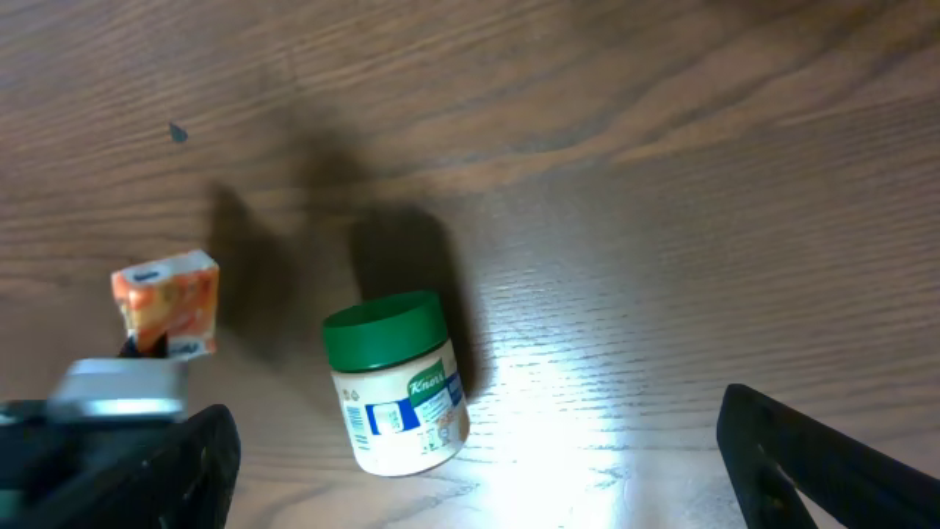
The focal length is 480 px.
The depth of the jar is 23 centimetres.
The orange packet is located 25 centimetres from the end effector's fingertips.
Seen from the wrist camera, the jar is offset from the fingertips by 4 centimetres left.
